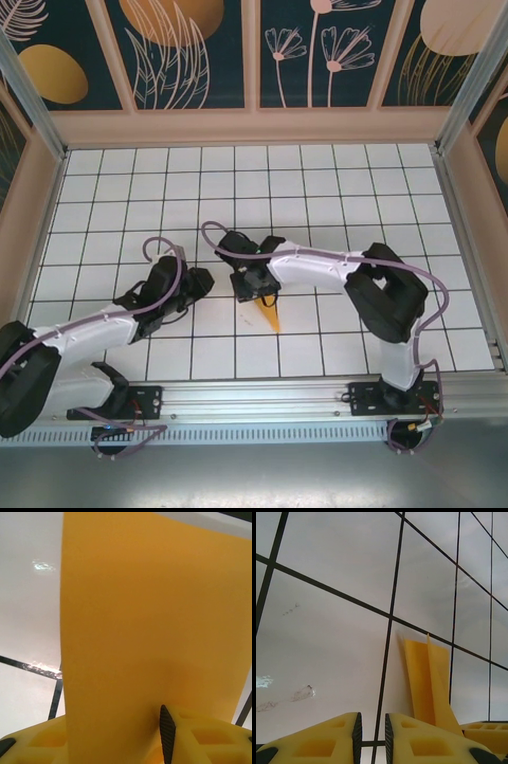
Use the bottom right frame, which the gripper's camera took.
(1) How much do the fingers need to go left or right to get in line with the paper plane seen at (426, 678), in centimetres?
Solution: right 5.1
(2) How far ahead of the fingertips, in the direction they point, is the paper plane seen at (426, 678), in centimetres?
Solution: 10.7
